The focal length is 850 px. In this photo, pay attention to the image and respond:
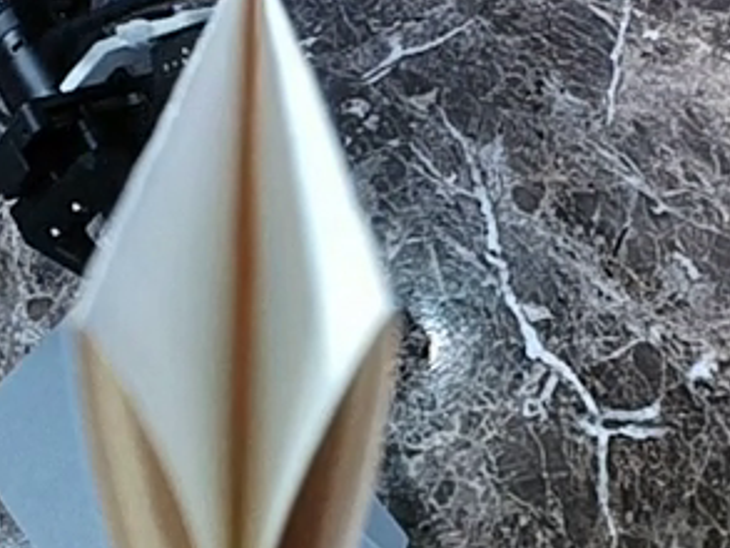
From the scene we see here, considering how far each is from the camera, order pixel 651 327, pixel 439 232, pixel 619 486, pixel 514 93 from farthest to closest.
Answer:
1. pixel 514 93
2. pixel 439 232
3. pixel 651 327
4. pixel 619 486

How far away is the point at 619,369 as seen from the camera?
0.334 metres

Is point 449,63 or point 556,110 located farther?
point 449,63

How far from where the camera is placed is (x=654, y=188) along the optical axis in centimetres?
37.1

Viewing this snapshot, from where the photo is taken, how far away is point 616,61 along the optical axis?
41.3 centimetres

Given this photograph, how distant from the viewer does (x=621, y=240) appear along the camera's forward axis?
14.27 inches

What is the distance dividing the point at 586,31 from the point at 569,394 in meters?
0.201

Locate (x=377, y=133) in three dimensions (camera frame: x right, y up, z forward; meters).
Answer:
(0.007, 0.071, 0.432)

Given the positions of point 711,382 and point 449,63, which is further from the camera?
point 449,63

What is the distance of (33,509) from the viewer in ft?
1.208

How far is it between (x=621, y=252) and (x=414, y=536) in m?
0.147

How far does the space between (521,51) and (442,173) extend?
0.282 feet

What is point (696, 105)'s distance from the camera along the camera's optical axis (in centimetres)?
38.7

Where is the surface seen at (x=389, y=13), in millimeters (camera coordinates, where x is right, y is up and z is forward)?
(16, 149, 478)

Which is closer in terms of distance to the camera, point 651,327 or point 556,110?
point 651,327

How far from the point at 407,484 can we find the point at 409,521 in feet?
0.052

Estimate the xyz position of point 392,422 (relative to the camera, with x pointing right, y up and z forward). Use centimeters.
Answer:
(1.2, -6.1, 34.9)

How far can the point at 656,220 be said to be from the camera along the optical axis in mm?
362

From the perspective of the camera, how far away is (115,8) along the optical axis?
326 millimetres

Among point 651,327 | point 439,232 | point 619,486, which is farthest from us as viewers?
point 439,232

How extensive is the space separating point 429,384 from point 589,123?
5.88 inches

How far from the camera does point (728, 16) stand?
0.407 m

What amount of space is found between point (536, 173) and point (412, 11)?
0.461 feet
